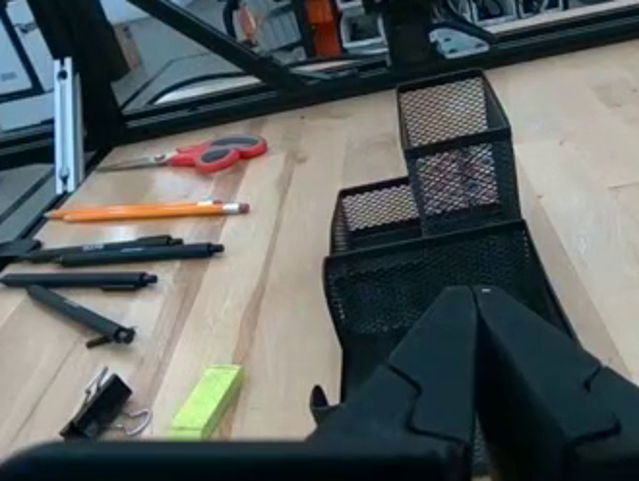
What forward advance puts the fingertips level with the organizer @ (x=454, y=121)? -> ~23 cm
